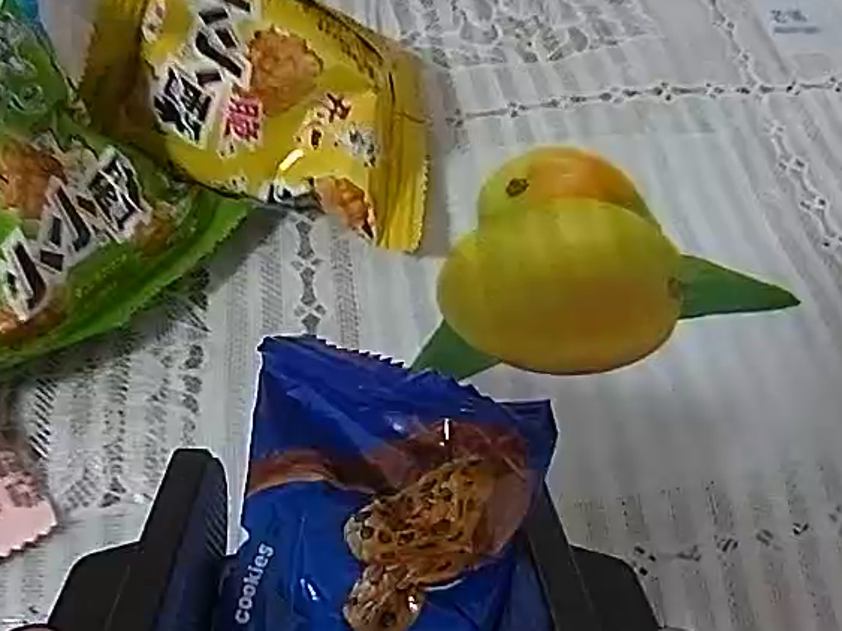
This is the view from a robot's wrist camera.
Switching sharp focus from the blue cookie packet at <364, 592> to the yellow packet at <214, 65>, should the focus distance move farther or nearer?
farther
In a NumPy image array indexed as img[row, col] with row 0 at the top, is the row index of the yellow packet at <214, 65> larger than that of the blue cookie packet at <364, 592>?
no
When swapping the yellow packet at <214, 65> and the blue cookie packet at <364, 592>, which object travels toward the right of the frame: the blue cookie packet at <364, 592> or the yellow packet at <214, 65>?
the yellow packet
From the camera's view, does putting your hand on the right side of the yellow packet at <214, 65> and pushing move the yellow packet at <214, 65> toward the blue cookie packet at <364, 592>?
no
